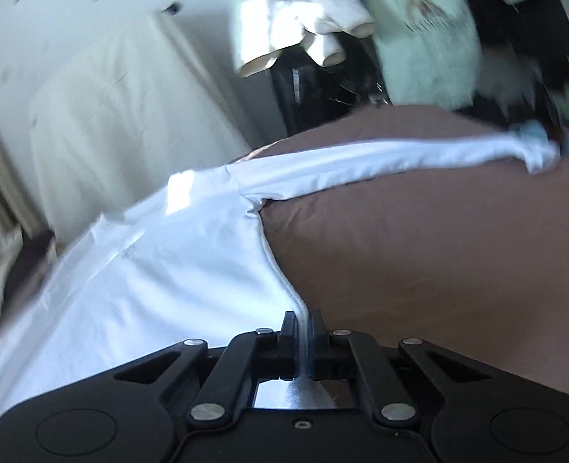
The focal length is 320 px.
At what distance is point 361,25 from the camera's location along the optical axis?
0.712m

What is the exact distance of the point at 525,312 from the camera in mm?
159

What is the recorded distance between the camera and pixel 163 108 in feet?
2.907

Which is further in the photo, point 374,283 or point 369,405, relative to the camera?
point 374,283

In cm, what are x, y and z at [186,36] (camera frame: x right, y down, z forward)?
(-31.9, -62.1, 86.0)

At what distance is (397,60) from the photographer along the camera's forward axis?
821 millimetres

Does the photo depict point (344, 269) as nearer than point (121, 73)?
Yes

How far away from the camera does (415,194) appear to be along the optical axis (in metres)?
0.315

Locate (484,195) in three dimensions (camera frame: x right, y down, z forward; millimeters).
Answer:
(195, -37, 272)

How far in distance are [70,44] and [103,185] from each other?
2.547 feet

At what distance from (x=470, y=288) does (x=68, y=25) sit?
163.8 cm

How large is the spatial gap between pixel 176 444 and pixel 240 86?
44.29 inches

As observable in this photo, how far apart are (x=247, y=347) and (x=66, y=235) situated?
4.058ft

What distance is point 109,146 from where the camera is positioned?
879mm

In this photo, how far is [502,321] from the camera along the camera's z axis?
0.163 m

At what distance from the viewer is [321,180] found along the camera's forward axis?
1.247 ft

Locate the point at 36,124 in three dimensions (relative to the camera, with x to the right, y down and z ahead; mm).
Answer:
(-918, -400, 878)

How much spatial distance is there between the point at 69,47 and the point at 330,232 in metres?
1.464

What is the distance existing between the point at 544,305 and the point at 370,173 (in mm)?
246

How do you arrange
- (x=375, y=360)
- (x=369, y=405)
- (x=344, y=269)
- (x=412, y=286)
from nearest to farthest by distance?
1. (x=369, y=405)
2. (x=375, y=360)
3. (x=412, y=286)
4. (x=344, y=269)

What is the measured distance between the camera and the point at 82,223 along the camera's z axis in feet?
3.252

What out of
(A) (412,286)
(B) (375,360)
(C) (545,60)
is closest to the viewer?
(B) (375,360)

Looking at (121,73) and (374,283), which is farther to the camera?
(121,73)
